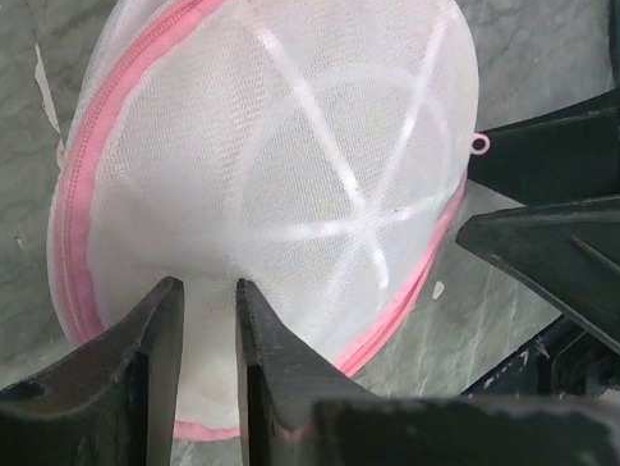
In this image, the depth of pixel 330,88 is roughly 15 cm.
Measured from the camera, pixel 191,69 is 13 cm away.
In this photo, of pixel 448,249 and pixel 76,62, the more distant one is pixel 448,249.
The camera depth at pixel 171,236 is 14 cm.
From where the picture was taken, pixel 368,4 is about 16 cm away.
Looking through the camera, pixel 13,37 is about 14 cm away.
